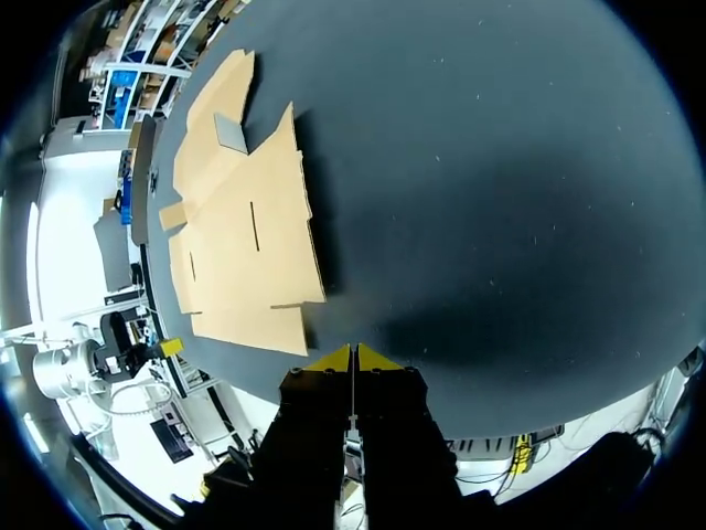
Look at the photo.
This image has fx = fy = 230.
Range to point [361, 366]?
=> About 84 millimetres.
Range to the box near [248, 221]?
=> About 190 millimetres.
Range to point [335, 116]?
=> About 130 millimetres.
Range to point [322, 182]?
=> About 142 millimetres.
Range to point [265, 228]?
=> About 177 millimetres.
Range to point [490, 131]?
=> About 86 millimetres.
